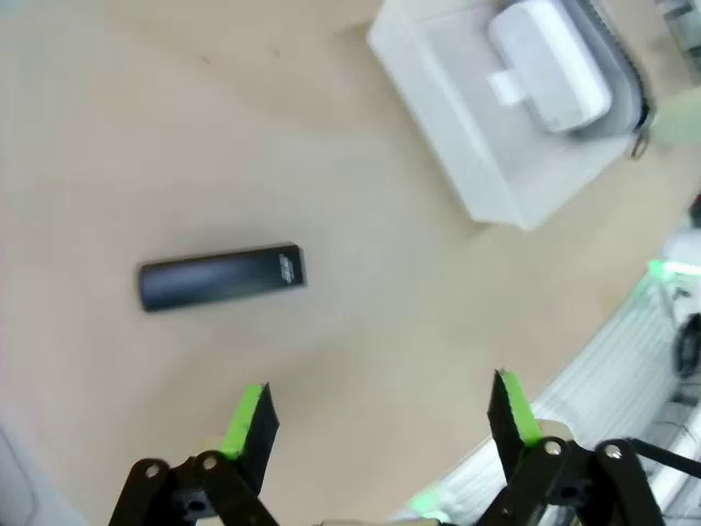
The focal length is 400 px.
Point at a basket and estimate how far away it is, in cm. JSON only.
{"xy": [460, 164], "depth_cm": 31.2}
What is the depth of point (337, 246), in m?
0.315
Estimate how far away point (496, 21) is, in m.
0.335
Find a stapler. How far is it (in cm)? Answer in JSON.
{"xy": [222, 276], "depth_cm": 24.1}
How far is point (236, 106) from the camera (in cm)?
28.7
